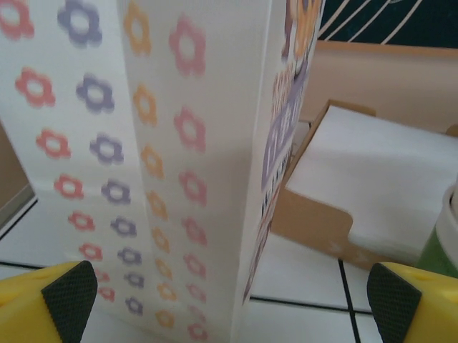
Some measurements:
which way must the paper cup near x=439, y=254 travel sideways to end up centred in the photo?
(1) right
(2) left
(2)
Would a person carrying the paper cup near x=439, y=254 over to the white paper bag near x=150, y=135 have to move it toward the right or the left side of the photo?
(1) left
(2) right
(1)
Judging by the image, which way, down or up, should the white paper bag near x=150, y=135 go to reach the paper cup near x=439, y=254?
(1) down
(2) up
(1)
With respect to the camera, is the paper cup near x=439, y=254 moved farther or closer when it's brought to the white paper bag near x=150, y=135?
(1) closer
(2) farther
(1)
